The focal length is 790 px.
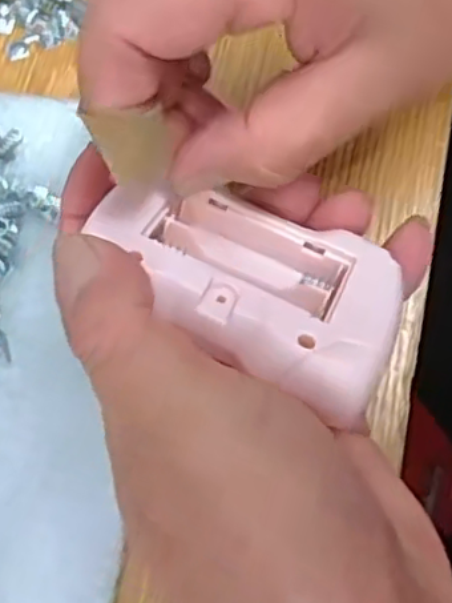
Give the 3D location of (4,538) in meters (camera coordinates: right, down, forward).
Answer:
(-0.066, 0.068, 0.250)

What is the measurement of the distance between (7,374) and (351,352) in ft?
0.395

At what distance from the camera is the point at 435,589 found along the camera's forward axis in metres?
0.193

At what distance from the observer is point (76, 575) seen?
24.9 cm

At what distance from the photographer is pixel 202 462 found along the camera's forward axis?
0.528 ft

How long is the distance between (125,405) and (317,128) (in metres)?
0.079

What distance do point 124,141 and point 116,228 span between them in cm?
3.2

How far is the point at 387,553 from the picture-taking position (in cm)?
16.9

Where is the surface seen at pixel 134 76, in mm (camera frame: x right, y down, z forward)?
(-21, -51, 171)

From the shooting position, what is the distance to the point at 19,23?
296 mm

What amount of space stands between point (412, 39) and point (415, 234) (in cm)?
7.4

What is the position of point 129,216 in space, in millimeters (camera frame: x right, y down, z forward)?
(-26, -24, 212)

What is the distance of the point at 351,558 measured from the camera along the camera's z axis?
161 millimetres

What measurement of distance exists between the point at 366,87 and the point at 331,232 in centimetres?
5.0

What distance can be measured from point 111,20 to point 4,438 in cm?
14.6

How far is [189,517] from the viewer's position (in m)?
0.161

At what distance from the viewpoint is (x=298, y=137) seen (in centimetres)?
19.1

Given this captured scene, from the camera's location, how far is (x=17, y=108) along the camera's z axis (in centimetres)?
28.2
